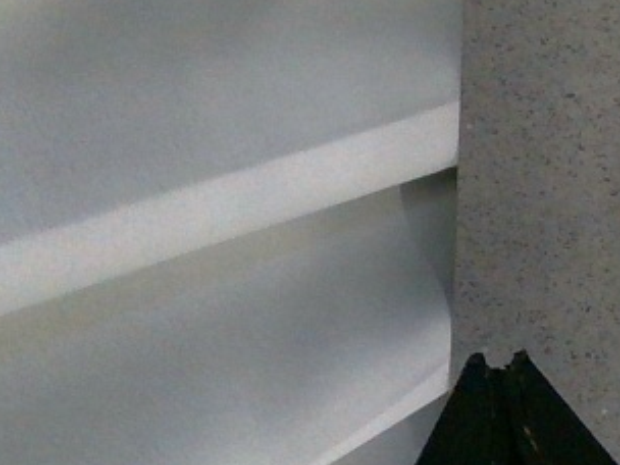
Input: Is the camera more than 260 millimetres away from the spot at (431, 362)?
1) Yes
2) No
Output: 1) Yes
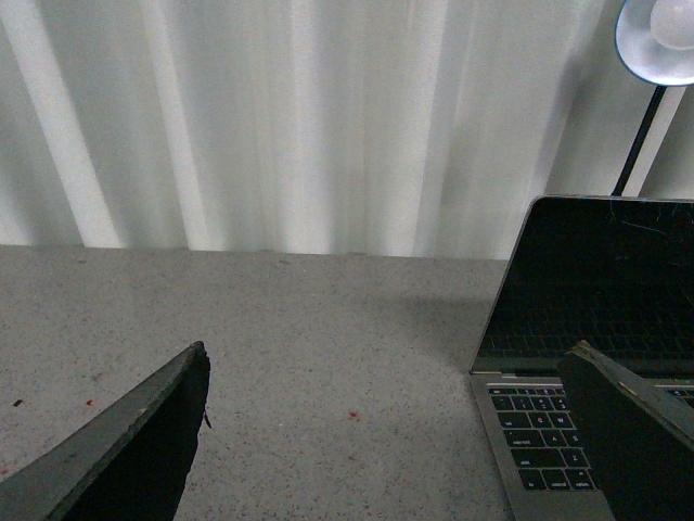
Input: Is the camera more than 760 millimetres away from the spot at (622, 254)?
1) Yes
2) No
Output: 2) No
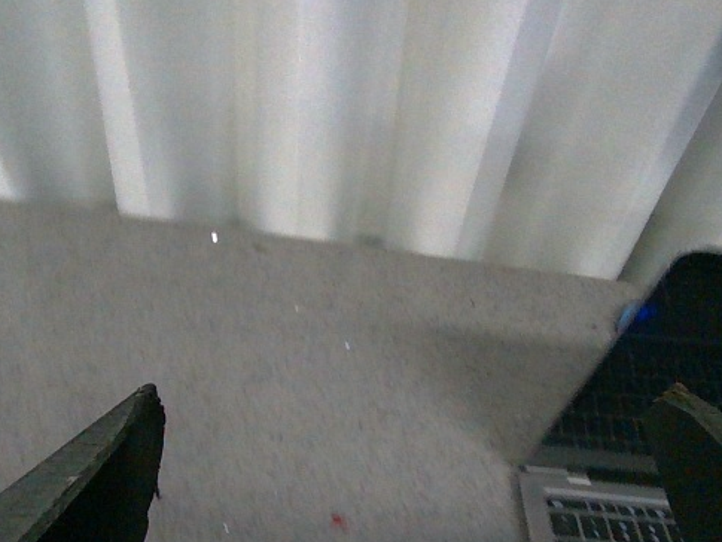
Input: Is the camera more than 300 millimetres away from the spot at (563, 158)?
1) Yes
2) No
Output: 1) Yes
